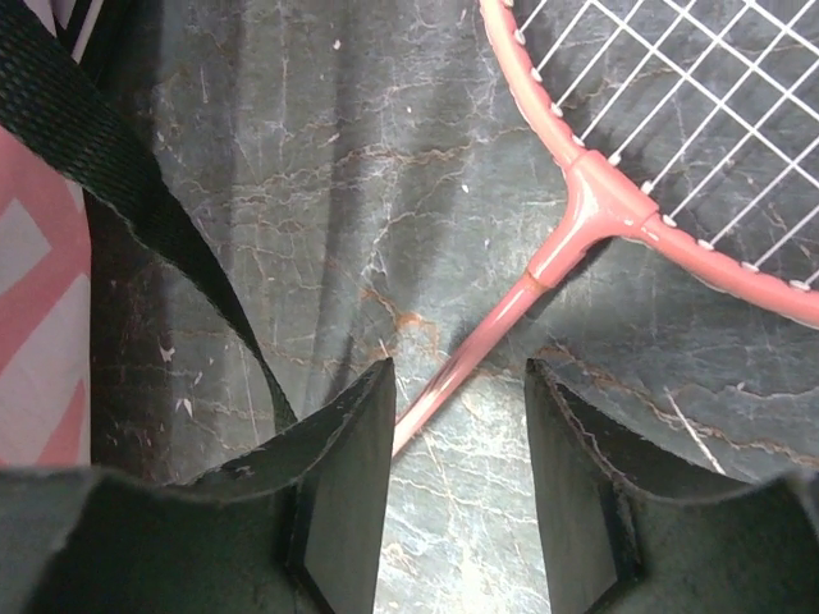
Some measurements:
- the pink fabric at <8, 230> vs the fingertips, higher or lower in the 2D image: higher
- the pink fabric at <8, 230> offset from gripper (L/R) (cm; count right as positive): -15.5
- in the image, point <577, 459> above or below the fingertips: below
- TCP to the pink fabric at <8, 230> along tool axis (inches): 2.2
